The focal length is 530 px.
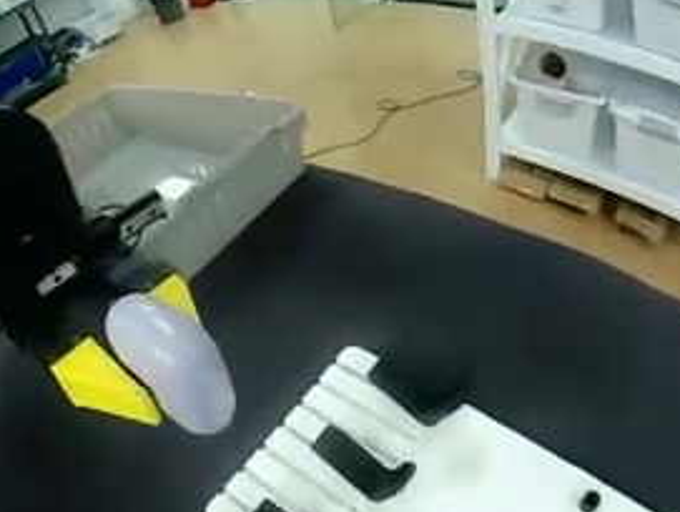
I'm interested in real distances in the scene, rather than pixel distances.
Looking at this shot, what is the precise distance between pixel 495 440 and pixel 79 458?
29.5 cm

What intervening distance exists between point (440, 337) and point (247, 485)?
0.569 feet

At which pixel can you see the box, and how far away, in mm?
(179, 161), 634 mm

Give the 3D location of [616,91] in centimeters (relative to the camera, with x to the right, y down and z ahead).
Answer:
(86.8, -53.6, 142.7)

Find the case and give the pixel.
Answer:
[166, 357]

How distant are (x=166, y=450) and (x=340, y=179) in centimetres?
32.3

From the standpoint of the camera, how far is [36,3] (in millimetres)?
3449

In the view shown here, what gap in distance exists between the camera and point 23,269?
8.57 inches

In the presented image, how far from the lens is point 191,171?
61.2 cm

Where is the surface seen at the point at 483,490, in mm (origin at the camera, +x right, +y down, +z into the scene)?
(91, 132, 287)

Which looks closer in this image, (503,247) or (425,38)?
(503,247)

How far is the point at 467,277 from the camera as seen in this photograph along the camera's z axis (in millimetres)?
424

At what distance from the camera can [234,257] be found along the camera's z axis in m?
0.477

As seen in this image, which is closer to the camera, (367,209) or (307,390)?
(307,390)

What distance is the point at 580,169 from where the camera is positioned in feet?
5.180

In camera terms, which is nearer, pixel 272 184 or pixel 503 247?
pixel 503 247

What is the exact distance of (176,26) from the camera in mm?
3842

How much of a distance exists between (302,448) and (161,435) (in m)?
0.106

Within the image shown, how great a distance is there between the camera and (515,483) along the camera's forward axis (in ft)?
0.946
